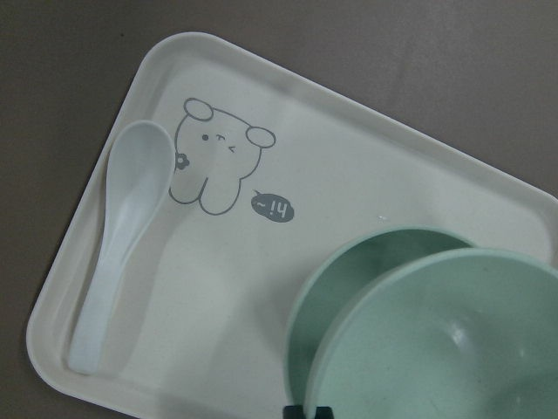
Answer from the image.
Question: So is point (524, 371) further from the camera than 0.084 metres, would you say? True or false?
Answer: True.

